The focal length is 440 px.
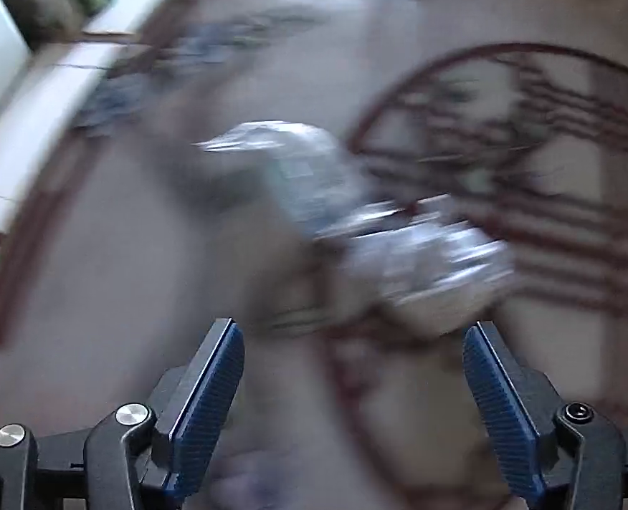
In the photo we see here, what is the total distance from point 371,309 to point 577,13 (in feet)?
1.263

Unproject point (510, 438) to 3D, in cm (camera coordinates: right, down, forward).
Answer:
(4.0, 4.0, 8.0)

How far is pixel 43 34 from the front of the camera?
1477 millimetres

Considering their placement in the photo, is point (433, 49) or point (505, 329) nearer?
point (505, 329)

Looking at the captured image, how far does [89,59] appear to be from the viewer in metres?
1.426

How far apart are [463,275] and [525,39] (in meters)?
0.268

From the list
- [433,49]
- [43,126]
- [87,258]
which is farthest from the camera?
[43,126]

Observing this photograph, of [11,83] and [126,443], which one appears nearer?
[126,443]

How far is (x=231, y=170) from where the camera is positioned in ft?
0.952

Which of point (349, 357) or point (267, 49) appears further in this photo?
point (267, 49)

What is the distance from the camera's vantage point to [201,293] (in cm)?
25.8

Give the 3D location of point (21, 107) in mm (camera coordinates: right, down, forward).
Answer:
(-1144, -524, 1354)

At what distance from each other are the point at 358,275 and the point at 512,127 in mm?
165

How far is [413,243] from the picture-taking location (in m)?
0.219

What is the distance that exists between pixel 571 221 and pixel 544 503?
249mm

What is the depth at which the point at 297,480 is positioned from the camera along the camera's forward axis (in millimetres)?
215

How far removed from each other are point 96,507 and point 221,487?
7.13 inches

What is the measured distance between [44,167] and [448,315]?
1.037 feet

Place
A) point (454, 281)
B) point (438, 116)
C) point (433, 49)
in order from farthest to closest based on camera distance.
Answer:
point (433, 49), point (438, 116), point (454, 281)

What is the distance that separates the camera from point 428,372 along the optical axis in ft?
0.765

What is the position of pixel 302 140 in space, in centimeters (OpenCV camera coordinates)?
(-0.8, -6.9, 26.0)

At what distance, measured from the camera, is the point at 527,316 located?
0.241 m

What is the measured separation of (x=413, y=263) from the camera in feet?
0.716
